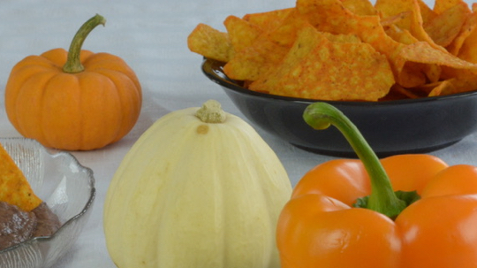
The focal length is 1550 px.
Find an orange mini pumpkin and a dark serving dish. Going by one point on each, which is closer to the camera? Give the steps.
Orange mini pumpkin: at (73, 96), depth ~ 87.4 cm
Dark serving dish: at (383, 114), depth ~ 79.0 cm
Comparison: 79.0 < 87.4
Answer: dark serving dish
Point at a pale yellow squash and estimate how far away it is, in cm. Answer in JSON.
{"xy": [196, 202], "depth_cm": 68.6}
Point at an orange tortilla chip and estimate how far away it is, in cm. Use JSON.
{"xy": [330, 70], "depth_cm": 78.9}
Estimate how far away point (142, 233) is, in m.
0.698
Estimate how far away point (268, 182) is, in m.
0.702
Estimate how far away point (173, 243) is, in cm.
69.4
